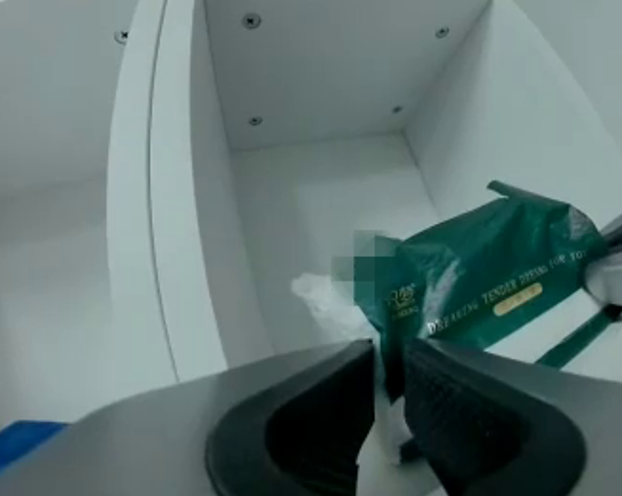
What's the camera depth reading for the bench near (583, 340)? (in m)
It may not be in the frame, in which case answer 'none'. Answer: none
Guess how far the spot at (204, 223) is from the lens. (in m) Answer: About 0.11 metres
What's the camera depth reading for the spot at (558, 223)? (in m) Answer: About 0.11 metres
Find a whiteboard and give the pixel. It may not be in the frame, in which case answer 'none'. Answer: none
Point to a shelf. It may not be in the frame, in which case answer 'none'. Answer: (316, 84)
